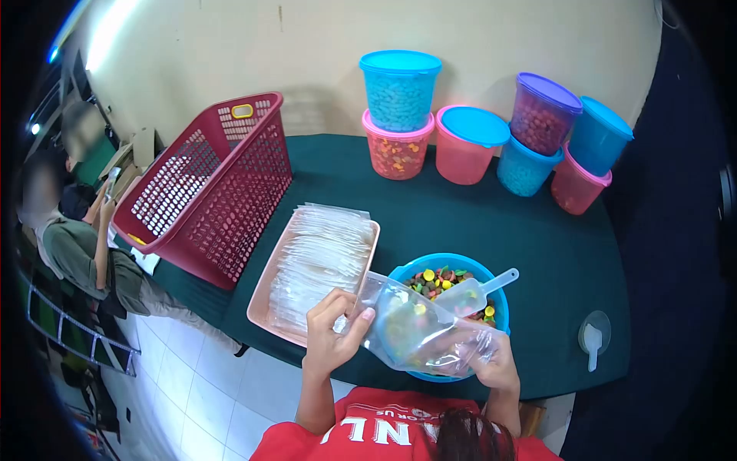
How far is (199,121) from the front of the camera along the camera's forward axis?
0.619m

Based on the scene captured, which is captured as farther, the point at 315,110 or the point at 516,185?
the point at 315,110

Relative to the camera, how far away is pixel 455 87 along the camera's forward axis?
60.2cm

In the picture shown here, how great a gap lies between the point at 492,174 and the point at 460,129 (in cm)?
24.7

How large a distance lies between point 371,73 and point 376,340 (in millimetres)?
553

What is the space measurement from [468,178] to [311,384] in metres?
0.692

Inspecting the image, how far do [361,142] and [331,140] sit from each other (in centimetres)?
12.7

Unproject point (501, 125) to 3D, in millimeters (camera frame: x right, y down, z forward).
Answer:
(365, -280, 566)

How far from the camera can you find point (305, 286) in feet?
1.657

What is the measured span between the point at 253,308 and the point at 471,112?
30.62 inches

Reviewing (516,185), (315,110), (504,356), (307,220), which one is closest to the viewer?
(504,356)

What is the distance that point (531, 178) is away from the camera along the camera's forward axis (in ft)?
1.951

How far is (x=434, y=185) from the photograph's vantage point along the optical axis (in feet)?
2.455

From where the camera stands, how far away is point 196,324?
81.8cm

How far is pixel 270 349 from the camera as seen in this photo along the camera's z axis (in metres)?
0.433

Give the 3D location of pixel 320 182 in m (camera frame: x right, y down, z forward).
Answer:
(-0.177, -0.132, 0.749)

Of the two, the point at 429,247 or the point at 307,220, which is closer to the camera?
the point at 307,220

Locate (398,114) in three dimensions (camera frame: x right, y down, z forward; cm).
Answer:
(6.1, -27.2, 54.3)

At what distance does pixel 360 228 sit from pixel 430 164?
36.8 cm

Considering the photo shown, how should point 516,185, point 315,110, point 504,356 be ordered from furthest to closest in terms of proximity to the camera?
point 315,110 > point 516,185 > point 504,356

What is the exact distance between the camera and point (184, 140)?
0.580m

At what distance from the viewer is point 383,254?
748mm

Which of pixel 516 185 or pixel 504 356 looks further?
pixel 516 185
